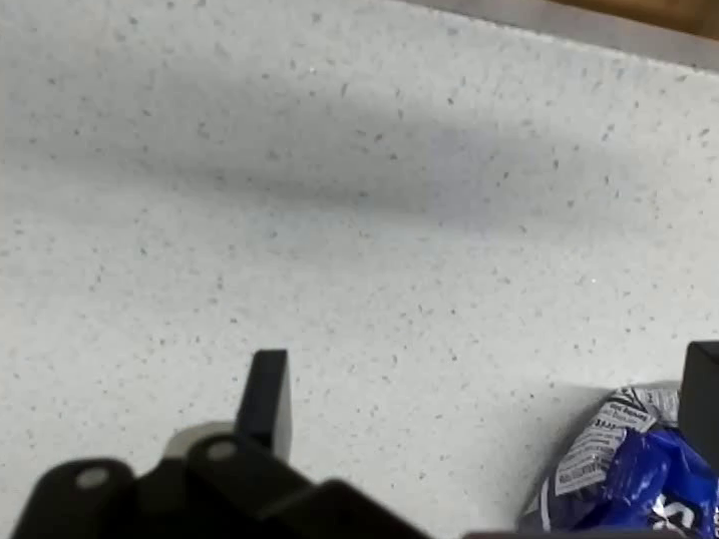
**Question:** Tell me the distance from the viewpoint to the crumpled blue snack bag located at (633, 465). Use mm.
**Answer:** 271 mm.

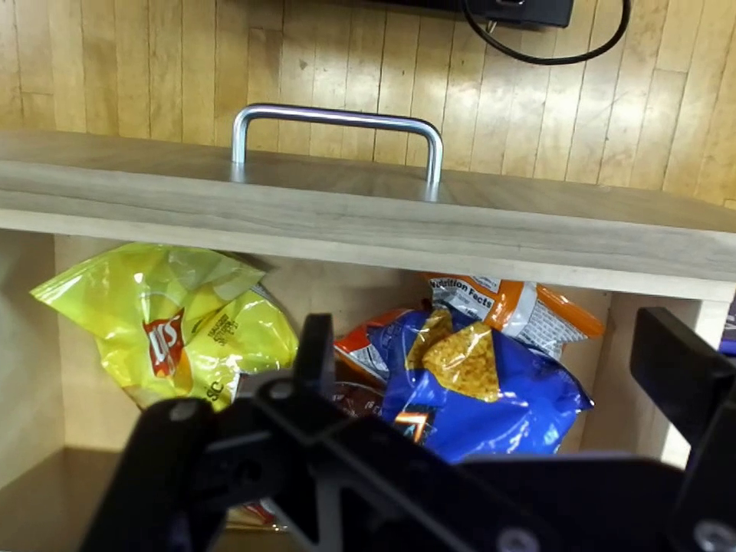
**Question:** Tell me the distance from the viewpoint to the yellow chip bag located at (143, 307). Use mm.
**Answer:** 304 mm.

